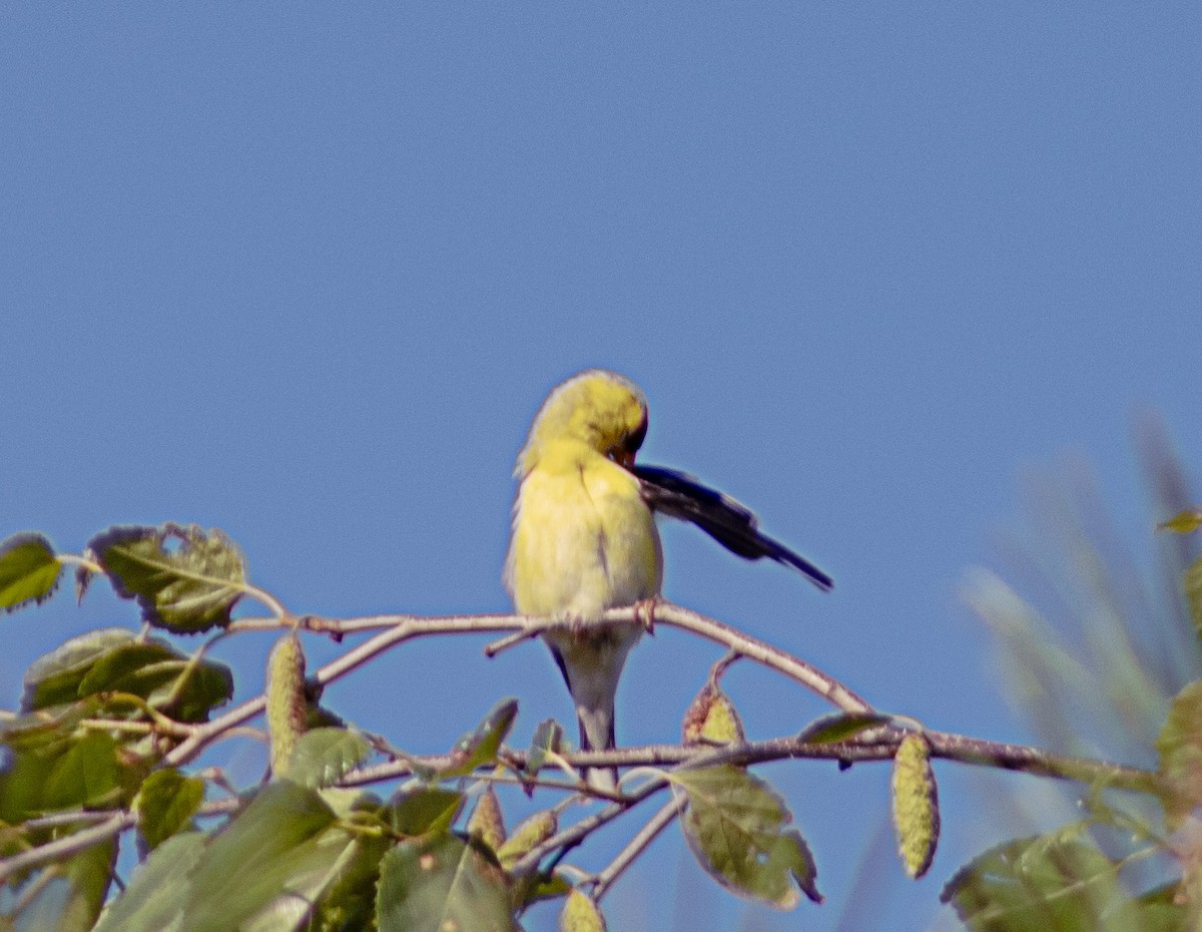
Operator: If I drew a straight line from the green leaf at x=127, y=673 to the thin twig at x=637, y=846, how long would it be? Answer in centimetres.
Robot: The 3D distance between the green leaf at x=127, y=673 and the thin twig at x=637, y=846 comes to 16.1 centimetres.
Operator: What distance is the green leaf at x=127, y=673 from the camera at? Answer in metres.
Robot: Looking through the camera, the green leaf at x=127, y=673 is about 0.782 metres away.
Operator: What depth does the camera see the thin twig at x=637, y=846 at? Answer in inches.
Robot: The z-distance from the camera to the thin twig at x=637, y=846 is 28.7 inches.
